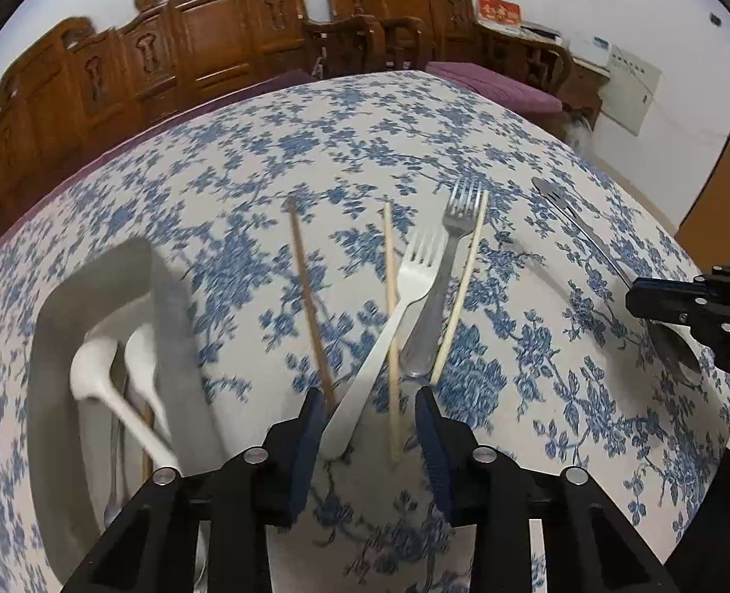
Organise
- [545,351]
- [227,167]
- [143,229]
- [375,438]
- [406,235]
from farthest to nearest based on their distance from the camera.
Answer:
[227,167] > [143,229] > [406,235] > [545,351] > [375,438]

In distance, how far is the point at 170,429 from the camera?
0.325 ft

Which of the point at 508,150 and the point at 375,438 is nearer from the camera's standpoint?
the point at 375,438

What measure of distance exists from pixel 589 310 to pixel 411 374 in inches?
5.84

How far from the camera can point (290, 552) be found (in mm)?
112

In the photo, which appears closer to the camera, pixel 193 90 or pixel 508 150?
pixel 508 150

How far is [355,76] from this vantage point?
1.742ft

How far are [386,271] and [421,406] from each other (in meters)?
0.119

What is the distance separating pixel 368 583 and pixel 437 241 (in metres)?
0.225

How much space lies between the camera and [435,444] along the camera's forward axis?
0.285 feet

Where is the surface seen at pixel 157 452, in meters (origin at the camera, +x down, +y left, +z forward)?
(0.083, 0.114, 0.128)

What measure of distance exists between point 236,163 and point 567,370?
37.4cm

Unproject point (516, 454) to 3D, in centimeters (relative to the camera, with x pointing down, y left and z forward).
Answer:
(8.4, -8.1, 13.8)

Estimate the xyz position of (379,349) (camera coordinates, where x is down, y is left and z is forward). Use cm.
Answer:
(3.0, -0.8, 17.6)

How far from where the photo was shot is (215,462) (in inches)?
4.99

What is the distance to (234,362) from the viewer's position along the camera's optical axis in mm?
175

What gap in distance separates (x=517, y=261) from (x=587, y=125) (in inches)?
66.05

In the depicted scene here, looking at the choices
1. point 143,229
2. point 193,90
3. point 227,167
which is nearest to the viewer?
point 143,229

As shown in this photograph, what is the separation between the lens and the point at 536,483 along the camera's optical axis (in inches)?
2.54

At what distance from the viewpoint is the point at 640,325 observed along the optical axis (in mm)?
181

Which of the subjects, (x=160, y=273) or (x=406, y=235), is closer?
(x=160, y=273)

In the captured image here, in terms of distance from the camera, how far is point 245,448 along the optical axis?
145 mm

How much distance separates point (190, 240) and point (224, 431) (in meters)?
0.172
